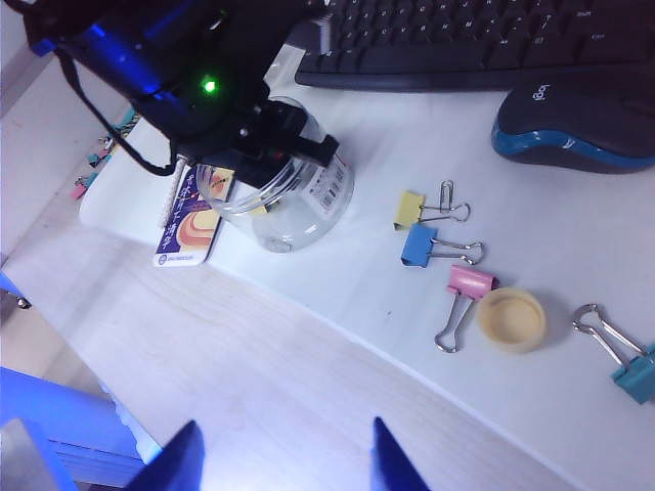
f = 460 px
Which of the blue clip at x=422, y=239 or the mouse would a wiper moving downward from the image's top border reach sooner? the mouse
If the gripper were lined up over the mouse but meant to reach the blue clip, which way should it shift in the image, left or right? left
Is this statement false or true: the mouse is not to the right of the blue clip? false
